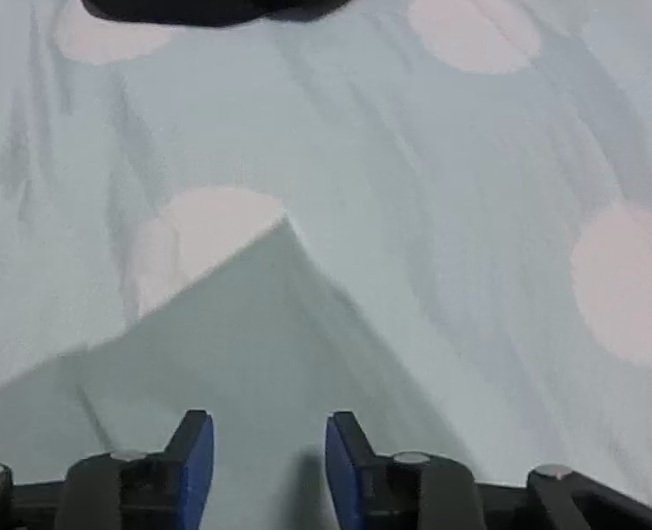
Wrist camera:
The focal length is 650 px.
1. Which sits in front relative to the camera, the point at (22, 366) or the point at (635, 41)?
the point at (22, 366)
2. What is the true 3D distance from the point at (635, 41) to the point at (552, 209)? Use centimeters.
roughly 13.6 cm
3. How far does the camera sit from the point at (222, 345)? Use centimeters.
roughly 19.1 cm
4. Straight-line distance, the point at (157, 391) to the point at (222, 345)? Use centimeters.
roughly 2.4 cm
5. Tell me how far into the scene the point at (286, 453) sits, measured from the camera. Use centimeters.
roughly 17.5 cm
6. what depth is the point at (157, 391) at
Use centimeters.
roughly 18.0 cm
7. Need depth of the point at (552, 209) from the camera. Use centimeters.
roughly 25.9 cm
